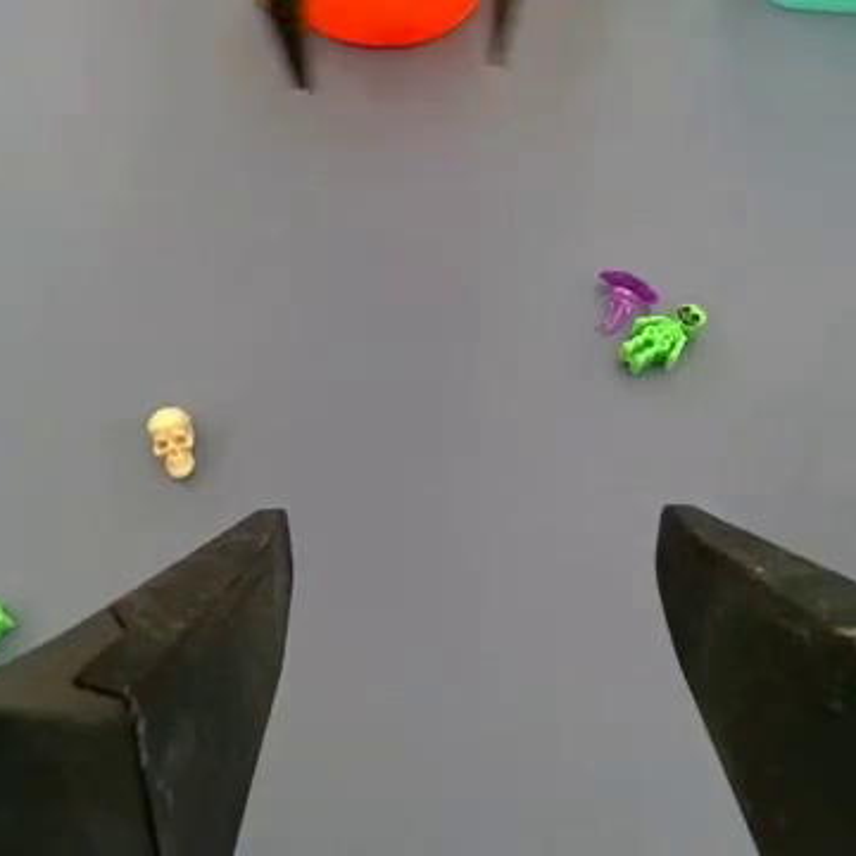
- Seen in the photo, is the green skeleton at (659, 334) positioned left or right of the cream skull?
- Right.
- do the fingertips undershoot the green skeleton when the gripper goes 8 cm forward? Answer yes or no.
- Yes.
